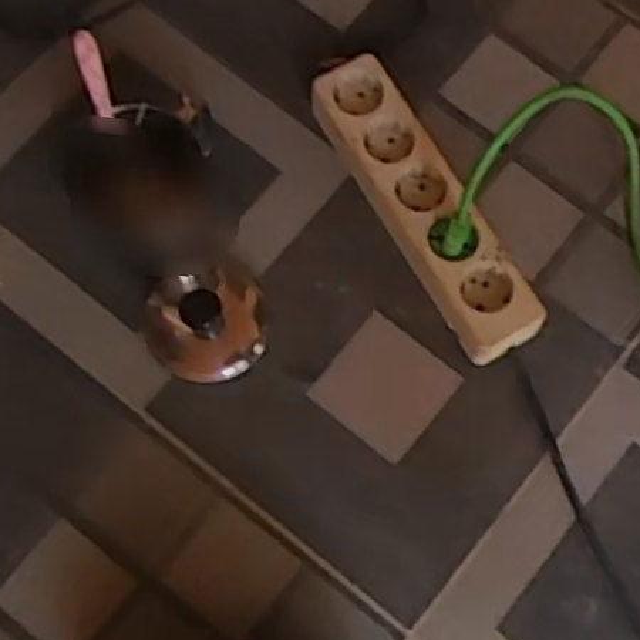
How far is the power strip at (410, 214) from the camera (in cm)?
69.5
